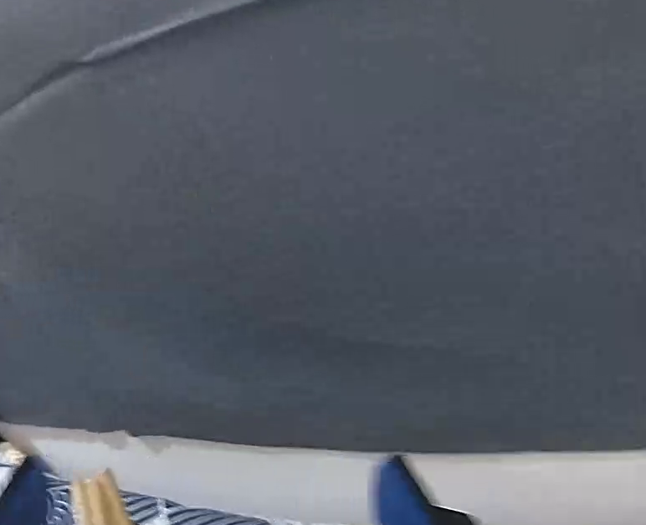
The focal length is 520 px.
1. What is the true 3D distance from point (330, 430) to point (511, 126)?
24.9 centimetres
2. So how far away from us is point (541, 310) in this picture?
27.5 centimetres
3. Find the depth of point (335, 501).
34.9 centimetres
